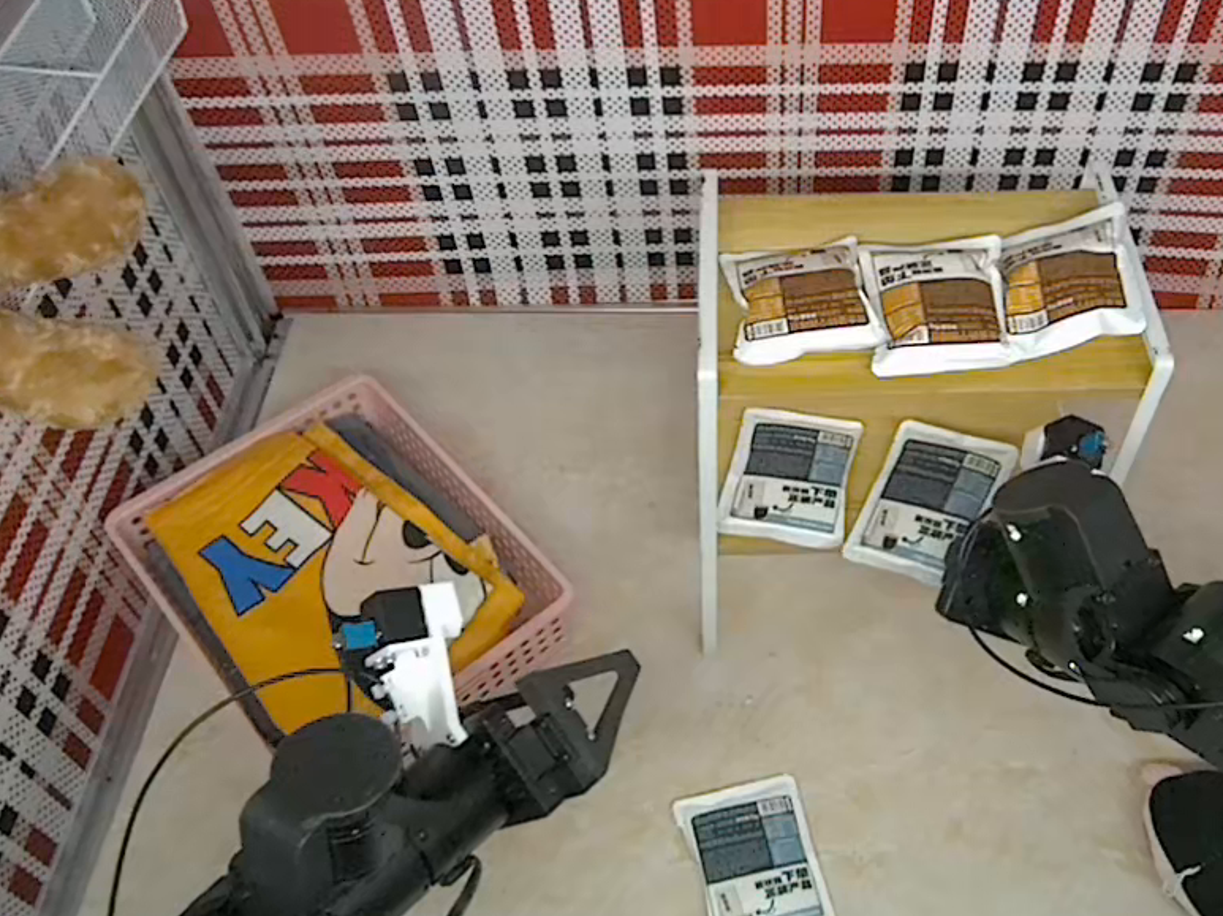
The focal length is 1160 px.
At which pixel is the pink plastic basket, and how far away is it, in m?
(361, 408), 1.089 m
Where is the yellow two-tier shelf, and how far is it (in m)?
(875, 353), 0.730 m
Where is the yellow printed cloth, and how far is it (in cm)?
(268, 556), 95.3 cm
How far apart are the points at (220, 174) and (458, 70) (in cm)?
28.0
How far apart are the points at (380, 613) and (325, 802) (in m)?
0.14
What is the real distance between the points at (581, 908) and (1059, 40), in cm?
83.3
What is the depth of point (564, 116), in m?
1.10
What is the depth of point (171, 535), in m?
0.97
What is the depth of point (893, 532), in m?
0.85
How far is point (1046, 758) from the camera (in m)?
0.92
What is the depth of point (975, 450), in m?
0.87
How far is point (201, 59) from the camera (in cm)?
104.2
